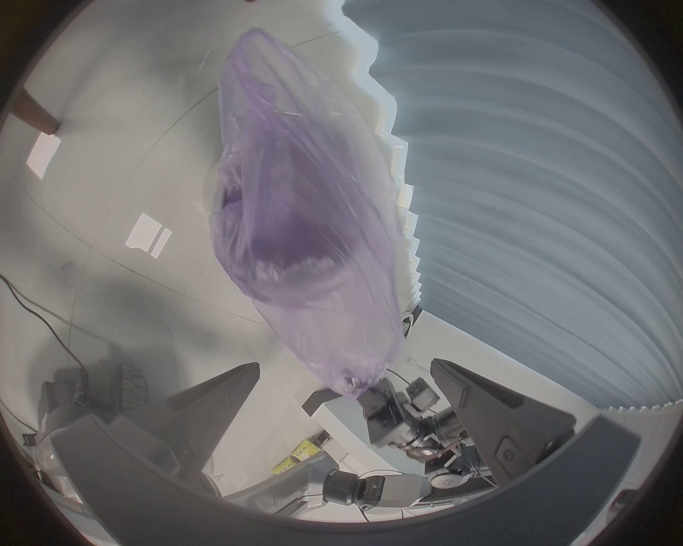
The range from the camera to point <478, 249> is 69.7 centimeters.
The distance between the camera and point <226, 356> comes out to 47.6 centimeters.
Weighing point <264, 389> against point <477, 214> for camera distance, the nearer is point <477, 214>.
Of point <277, 436> and point <264, 327>, the one sitting further away is point <277, 436>.
Relative to the camera, point <411, 308> sits at a depth of 178.1 centimeters.
